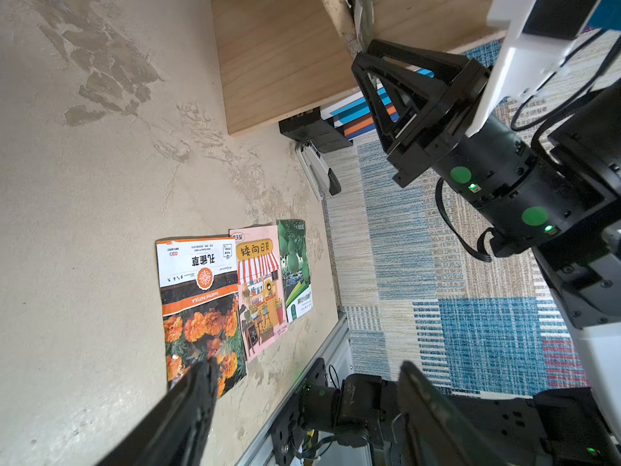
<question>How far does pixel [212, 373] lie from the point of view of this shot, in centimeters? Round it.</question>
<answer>10 cm</answer>
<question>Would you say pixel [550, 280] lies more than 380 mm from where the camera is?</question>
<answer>no</answer>
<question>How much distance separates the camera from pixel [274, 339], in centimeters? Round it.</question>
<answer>41 cm</answer>
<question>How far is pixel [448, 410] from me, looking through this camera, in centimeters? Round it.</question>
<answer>7 cm</answer>
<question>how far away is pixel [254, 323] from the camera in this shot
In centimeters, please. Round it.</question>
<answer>37 cm</answer>
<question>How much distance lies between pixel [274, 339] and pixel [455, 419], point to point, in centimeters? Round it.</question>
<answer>37 cm</answer>
